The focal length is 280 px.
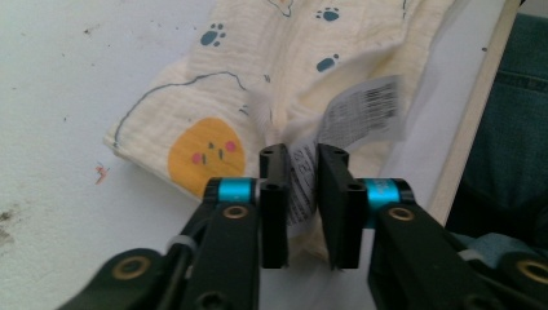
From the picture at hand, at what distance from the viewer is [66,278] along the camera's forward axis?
0.122 meters

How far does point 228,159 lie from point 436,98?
117 mm

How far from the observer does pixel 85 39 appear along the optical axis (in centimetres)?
21.2

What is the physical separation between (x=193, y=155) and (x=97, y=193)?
0.225ft

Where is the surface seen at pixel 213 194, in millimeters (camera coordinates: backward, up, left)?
(-79, -11, 17)

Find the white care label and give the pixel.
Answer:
(361, 113)

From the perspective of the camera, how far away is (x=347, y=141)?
119 mm

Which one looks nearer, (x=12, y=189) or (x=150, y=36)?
(x=12, y=189)

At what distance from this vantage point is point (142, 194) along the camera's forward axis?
0.139 metres

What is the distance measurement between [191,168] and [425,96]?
5.04 inches

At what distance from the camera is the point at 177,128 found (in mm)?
115

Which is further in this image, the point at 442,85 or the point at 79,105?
the point at 79,105

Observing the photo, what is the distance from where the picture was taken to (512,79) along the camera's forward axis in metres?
0.258

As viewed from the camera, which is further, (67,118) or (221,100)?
(67,118)

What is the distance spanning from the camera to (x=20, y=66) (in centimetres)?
20.4

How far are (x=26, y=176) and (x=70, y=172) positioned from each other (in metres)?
0.026

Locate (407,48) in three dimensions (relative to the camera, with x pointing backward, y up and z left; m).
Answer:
(-0.169, 0.065, -0.081)

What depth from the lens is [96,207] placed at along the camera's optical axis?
138 millimetres
